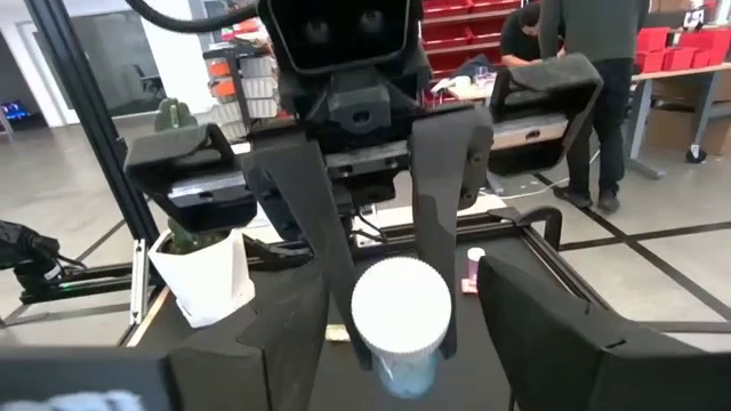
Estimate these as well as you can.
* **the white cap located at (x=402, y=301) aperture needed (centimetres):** 2.7
